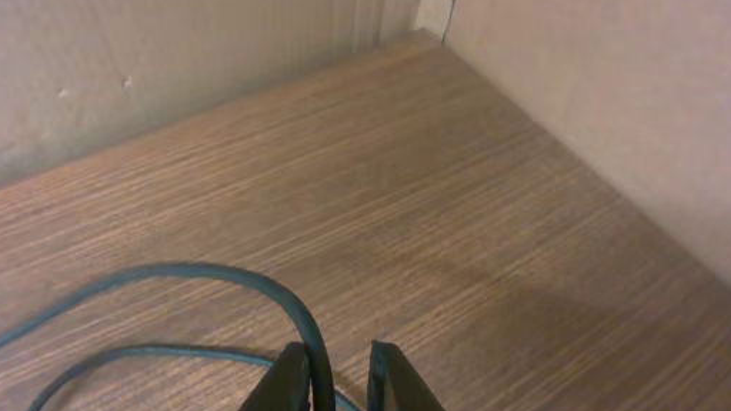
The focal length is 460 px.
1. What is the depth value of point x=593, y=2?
0.249m
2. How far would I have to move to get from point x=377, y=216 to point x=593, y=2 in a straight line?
0.163m
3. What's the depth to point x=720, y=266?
0.254m
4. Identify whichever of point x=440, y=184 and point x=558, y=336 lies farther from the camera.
point x=440, y=184
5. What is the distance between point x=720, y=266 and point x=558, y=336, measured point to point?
0.103m
